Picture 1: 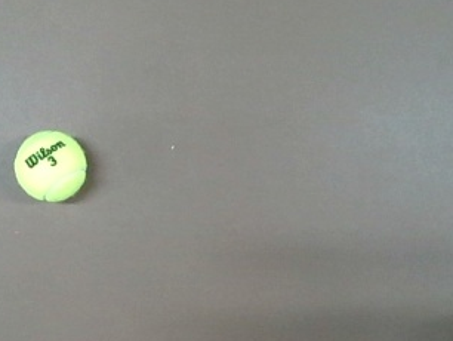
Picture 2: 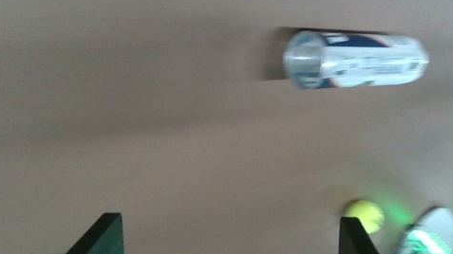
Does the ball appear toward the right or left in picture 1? Left.
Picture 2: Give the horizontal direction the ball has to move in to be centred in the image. Left.
